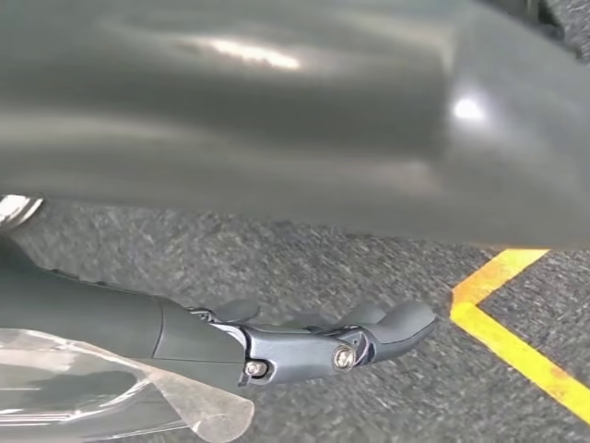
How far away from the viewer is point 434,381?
0.370 m

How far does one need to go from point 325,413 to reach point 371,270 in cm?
14.6

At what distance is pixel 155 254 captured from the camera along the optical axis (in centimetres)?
46.1

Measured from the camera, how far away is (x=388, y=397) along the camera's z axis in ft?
1.226

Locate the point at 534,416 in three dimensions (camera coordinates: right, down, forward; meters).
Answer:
(0.217, 0.177, 0.347)

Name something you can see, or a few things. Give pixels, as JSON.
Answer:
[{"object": "clear plastic film", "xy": [75, 389]}]

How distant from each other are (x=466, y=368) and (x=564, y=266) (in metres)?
0.138

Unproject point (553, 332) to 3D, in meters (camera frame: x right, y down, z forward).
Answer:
(0.244, 0.105, 0.362)

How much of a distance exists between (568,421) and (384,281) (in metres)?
0.202

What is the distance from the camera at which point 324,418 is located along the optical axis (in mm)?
378

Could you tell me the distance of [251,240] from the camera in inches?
17.38

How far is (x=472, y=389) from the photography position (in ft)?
1.189

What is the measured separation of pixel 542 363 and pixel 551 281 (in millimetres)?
77

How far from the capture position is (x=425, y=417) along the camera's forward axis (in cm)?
36.4

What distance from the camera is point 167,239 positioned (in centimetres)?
46.2
